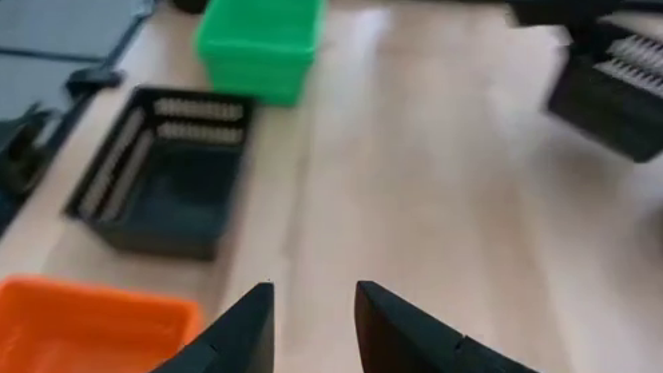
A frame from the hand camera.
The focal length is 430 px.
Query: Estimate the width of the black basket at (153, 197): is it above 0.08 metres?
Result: yes
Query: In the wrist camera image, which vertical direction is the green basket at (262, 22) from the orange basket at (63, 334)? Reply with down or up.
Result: up
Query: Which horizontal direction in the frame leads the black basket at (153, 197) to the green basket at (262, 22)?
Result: right
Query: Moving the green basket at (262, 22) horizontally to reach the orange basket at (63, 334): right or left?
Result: left
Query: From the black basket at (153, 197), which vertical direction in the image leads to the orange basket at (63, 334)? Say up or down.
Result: down
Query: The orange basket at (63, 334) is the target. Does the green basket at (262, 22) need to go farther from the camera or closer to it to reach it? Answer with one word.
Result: closer
